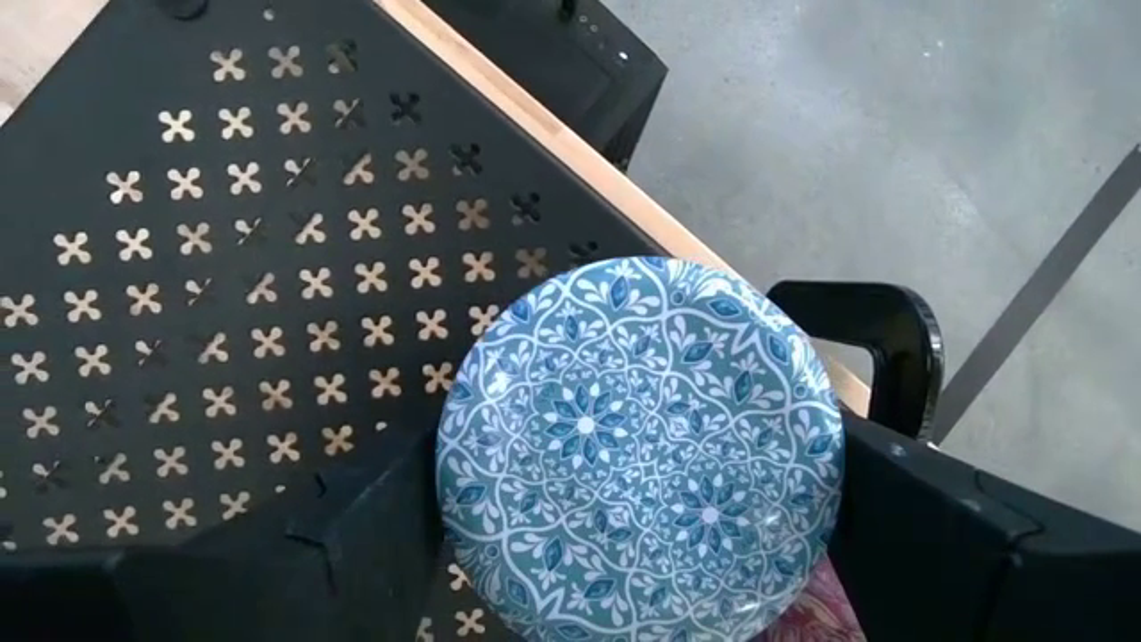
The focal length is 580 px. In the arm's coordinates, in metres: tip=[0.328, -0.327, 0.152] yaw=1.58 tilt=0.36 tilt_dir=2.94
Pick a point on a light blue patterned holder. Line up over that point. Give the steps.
Light blue patterned holder: pixel (644, 444)
Where the gripper would land: (636, 421)
Gap right in the picture ≈ -0.003 m
Gap up in the picture ≈ 0.001 m
Picture right, in the arm's axes = (cos(yaw), sin(yaw)) = (cos(1.58), sin(1.58)) = (-0.009, 1.000)
Picture up, in the arm's axes = (-sin(yaw), cos(yaw)) = (-1.000, -0.009)
Move = gap right × picture right + gap up × picture up = -0.003 × (-0.009, 1.000) + 0.001 × (-1.000, -0.009) = (-0.001, -0.003) m
Goal = tip + move = (0.328, -0.327) + (-0.001, -0.003) = (0.327, -0.330) m
Distance to move = √((-0.001)² + (-0.003)²) = 0.003 m
Lined up before moving (within 0.02 m)? 0.003 < 0.02, so yes
